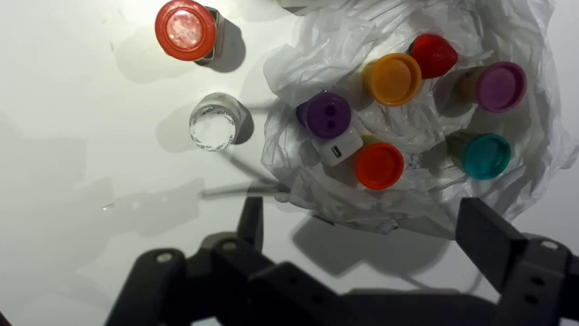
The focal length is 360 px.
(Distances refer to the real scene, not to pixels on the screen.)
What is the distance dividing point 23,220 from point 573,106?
2.146 ft

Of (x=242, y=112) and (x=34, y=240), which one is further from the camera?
(x=34, y=240)

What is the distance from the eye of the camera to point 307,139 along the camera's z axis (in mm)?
404

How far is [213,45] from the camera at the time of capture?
27.5cm

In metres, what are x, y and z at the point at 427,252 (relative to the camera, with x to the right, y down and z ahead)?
(0.183, 0.118, 0.480)

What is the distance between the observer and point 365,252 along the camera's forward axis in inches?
18.51

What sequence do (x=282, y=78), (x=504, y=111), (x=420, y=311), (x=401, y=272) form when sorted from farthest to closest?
(x=401, y=272) → (x=504, y=111) → (x=282, y=78) → (x=420, y=311)

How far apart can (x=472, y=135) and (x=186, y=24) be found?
31.1 cm

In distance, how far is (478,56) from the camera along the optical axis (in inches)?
15.36

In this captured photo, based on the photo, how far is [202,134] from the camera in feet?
1.034

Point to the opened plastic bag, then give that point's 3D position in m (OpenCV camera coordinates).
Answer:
(332, 43), at (0.039, -0.110, 0.334)

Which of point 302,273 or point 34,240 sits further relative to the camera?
point 34,240

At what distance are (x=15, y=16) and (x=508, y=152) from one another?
508 mm

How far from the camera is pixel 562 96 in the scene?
0.427 meters

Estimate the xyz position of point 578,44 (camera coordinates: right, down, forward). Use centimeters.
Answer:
(32.8, -13.5, 40.9)

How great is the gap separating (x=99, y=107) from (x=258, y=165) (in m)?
0.177

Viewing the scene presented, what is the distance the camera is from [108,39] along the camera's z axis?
0.362m

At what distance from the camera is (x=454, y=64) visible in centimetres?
39.6
